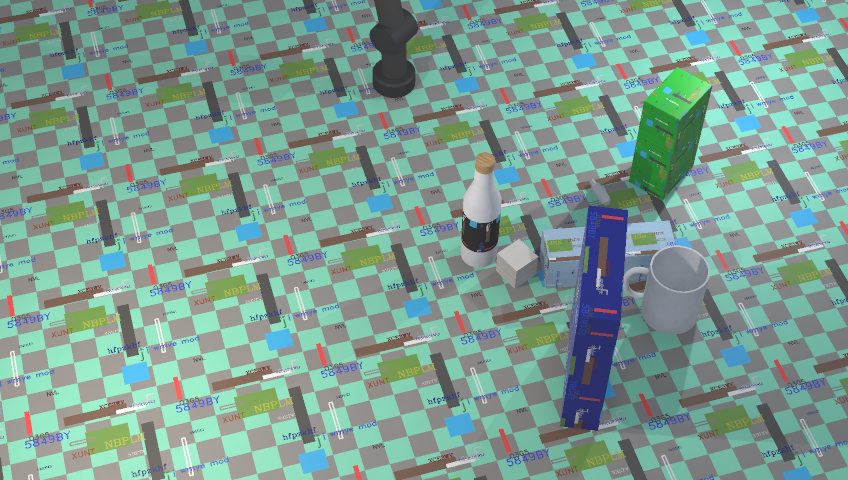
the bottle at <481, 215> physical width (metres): 0.06
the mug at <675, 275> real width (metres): 0.13
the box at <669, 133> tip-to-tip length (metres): 0.22
